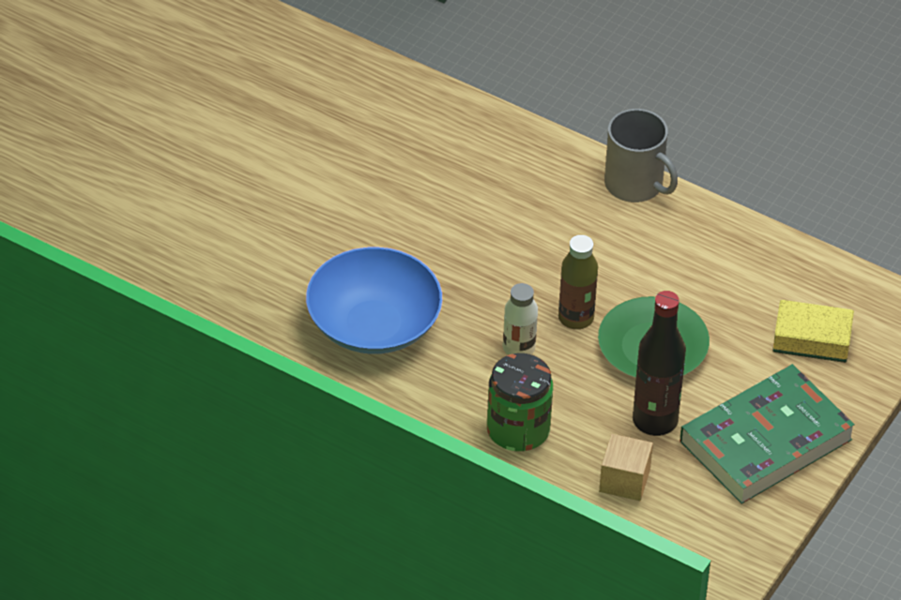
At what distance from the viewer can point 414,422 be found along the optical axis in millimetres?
4607

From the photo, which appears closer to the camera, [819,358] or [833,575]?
[819,358]

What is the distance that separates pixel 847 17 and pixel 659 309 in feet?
6.947

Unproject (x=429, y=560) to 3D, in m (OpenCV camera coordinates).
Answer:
(-0.026, 0.319, 4.755)

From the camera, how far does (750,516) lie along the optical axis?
4913 millimetres

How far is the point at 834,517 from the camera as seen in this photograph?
240.01 inches

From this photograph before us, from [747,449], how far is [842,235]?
1607mm

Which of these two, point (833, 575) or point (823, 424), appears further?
point (833, 575)

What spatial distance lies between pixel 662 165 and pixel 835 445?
1.635 ft

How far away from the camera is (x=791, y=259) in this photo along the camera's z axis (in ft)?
17.088

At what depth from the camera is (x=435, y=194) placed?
17.297 ft

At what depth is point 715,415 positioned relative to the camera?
16.341 feet

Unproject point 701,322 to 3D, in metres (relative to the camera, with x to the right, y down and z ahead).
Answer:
(0.330, 0.029, 5.103)

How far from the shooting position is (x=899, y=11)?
22.513 feet

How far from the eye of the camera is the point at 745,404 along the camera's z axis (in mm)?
4995

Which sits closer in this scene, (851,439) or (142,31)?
(851,439)

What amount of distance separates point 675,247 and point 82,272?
886mm
